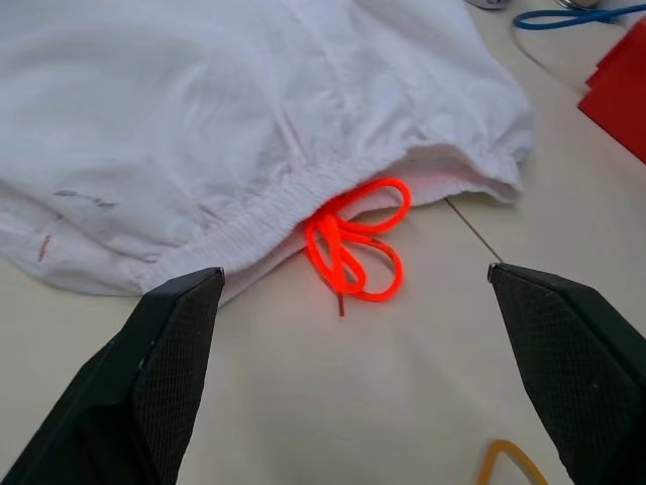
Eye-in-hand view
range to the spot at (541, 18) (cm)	40
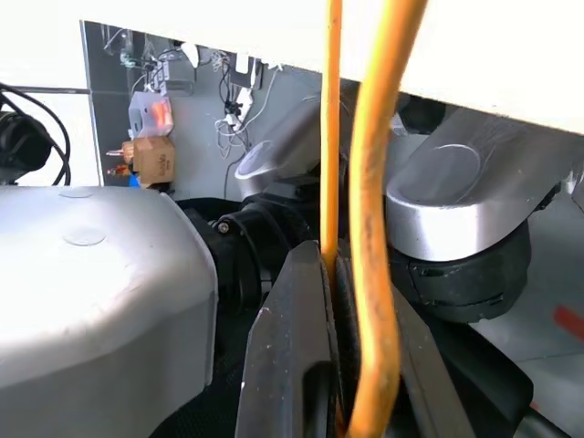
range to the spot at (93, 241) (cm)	13
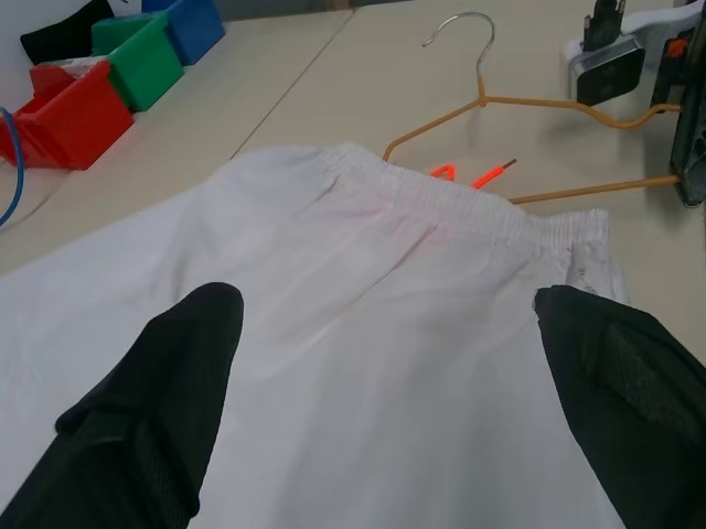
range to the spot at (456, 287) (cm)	25
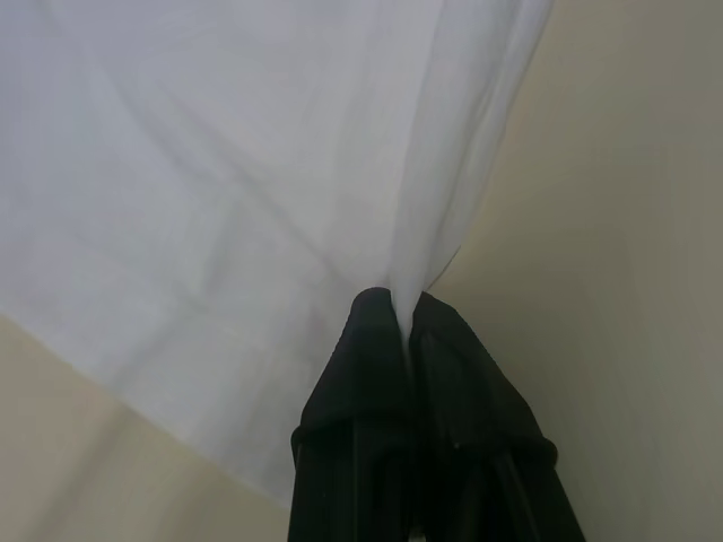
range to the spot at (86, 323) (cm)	11
